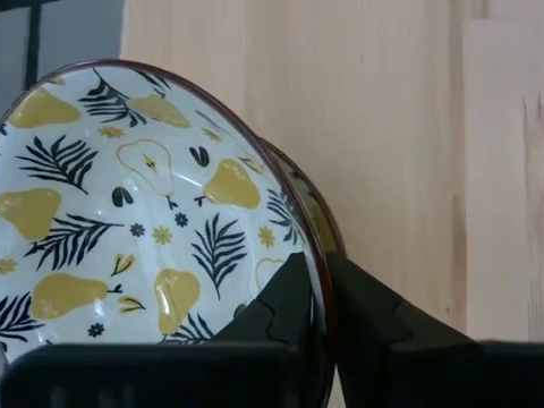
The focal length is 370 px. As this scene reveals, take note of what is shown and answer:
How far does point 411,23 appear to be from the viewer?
207 mm

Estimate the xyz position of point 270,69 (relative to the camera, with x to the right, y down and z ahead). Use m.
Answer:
(-0.001, -0.076, 0.208)

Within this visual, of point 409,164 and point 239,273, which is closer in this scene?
point 239,273

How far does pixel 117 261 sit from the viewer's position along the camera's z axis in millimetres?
158

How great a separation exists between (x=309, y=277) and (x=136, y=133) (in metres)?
0.090

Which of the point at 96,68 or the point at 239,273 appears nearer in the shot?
the point at 96,68

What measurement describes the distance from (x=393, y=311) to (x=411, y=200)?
0.143 metres

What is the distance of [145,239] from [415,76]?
165 millimetres

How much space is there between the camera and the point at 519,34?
238 mm

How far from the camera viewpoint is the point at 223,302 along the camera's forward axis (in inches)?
5.61

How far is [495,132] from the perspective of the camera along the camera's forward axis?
231 mm

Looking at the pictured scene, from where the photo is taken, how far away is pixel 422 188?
0.665ft

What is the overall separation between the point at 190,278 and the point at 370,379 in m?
0.100

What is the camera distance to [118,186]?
0.154m

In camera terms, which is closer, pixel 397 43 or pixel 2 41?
pixel 397 43

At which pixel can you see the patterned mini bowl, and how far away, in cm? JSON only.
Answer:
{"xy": [149, 217], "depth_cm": 15.4}

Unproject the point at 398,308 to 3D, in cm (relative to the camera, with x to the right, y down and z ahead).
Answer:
(2.4, 2.0, 6.9)

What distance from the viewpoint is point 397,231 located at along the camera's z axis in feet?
0.639
